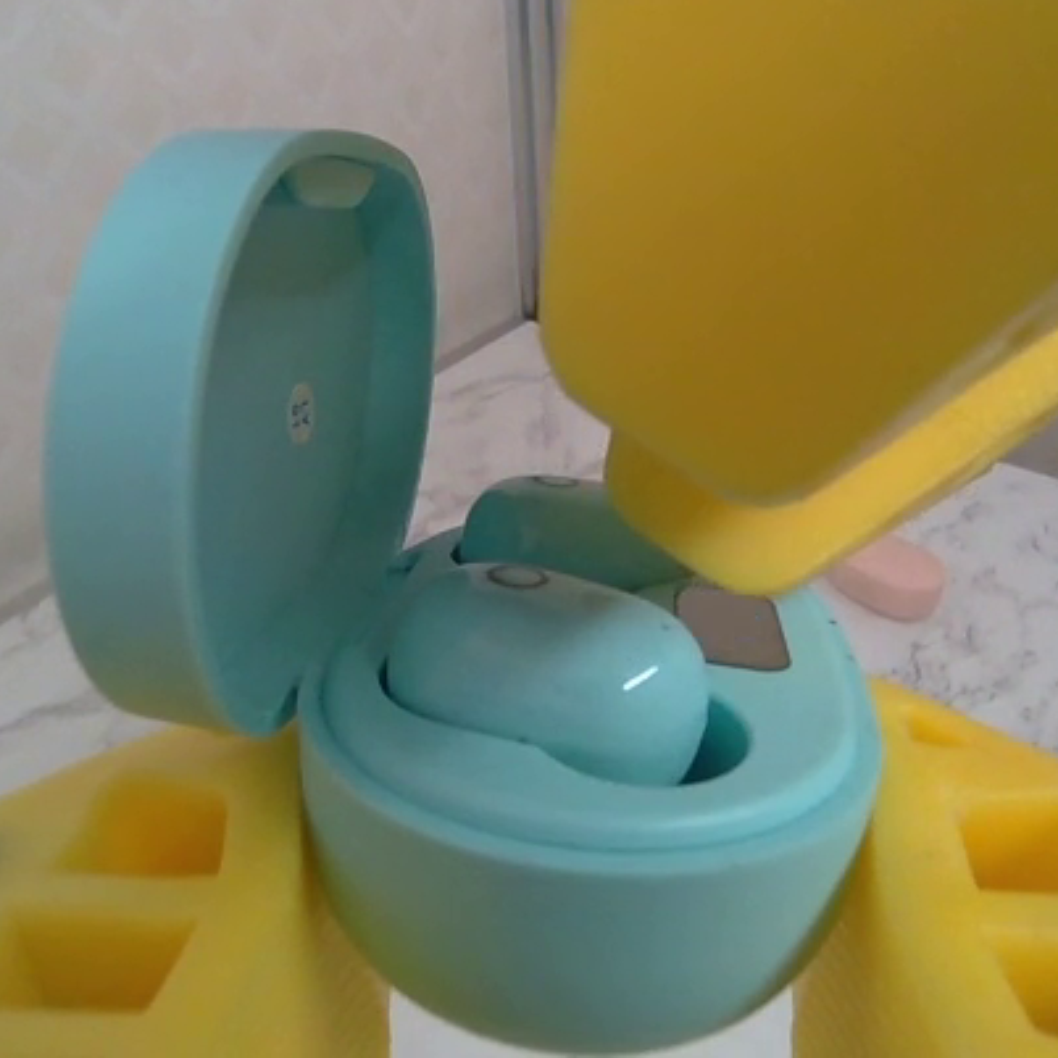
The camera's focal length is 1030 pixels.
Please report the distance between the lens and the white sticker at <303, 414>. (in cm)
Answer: The depth is 8.4 cm.
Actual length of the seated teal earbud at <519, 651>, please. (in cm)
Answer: Around 2.1 cm long.
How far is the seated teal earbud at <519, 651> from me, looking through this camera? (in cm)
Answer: Looks like 6.3 cm.
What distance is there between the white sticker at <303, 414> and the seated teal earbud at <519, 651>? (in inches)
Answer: 1.3 in
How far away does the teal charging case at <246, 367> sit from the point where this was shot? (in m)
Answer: 0.073 m from the camera.
